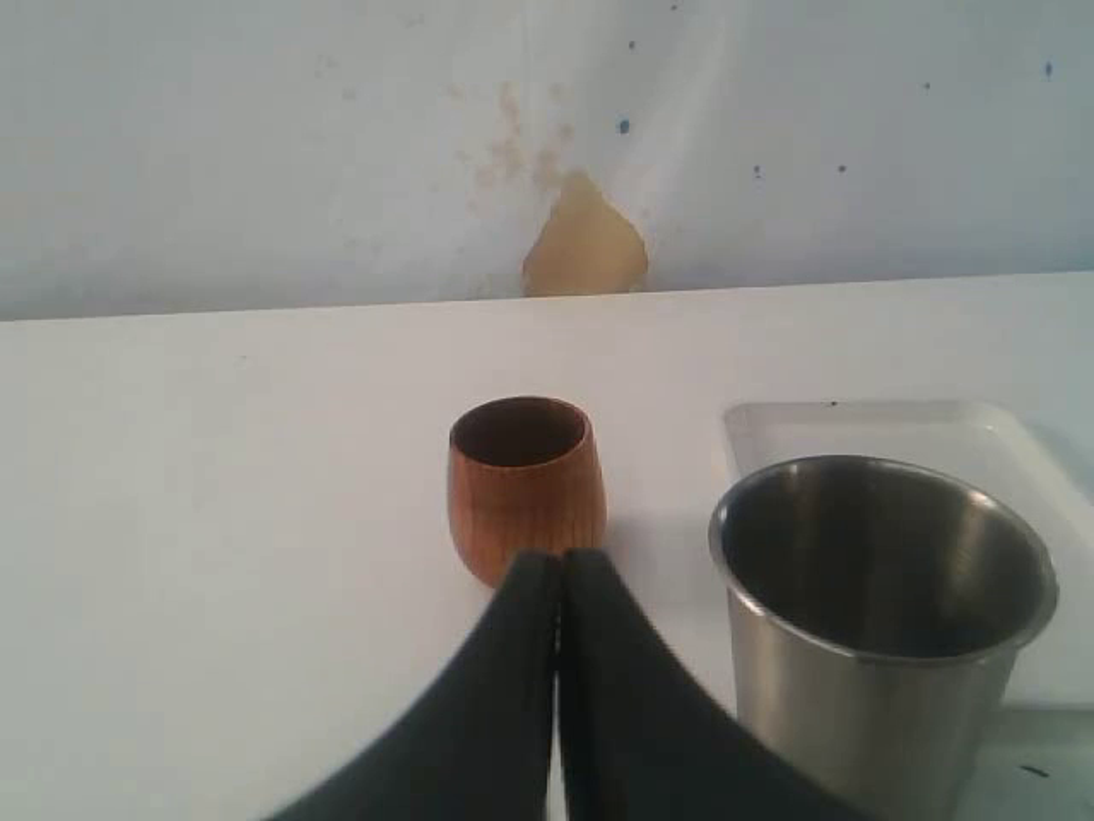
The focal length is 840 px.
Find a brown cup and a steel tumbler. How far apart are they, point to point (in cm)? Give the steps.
Brown cup: pixel (525, 488), depth ≈ 35.3 cm
Steel tumbler: pixel (881, 631), depth ≈ 32.6 cm
Gap across the image ≈ 14.6 cm
Depth gap = 35.3 - 32.6 = 2.7 cm
Distance = √(gap across the image² + depth gap²) = √(14.6² + 2.7²) = 14.8 cm
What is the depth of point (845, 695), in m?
0.241
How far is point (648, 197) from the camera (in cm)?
68.9
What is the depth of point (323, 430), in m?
0.548
